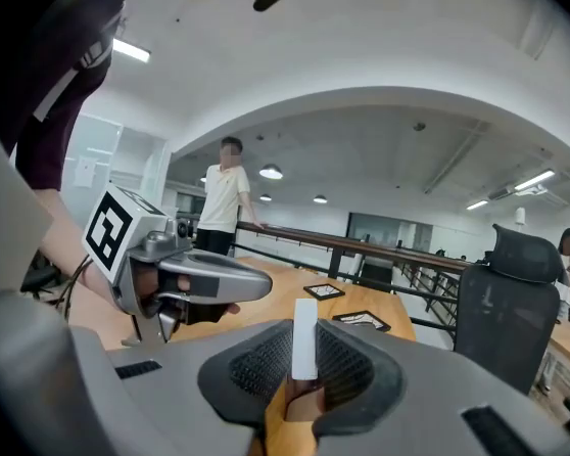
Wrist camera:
Is a person in the frame? Yes or no?
Answer:
Yes
How far back from the lens is pixel (372, 184)?
Answer:
5.05 m
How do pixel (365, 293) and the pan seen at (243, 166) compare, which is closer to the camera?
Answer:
Not visible
